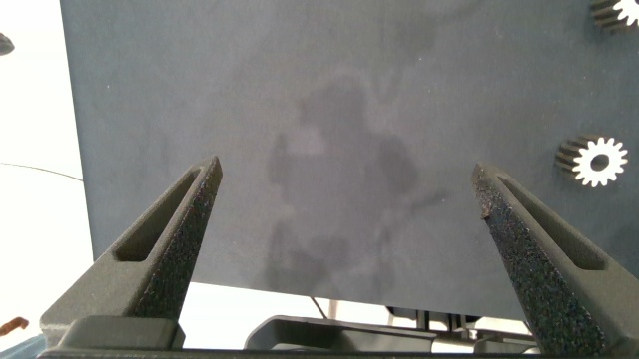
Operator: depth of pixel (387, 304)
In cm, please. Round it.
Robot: I'd say 35 cm.
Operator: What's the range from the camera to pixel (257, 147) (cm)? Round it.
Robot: Its depth is about 31 cm.
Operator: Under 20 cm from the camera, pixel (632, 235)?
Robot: no
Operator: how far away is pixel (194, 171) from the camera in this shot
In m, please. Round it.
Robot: Estimated at 0.11 m.
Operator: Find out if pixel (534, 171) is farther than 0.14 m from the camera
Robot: yes
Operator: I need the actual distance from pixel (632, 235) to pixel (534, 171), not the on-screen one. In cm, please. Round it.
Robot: Straight line: 12 cm.
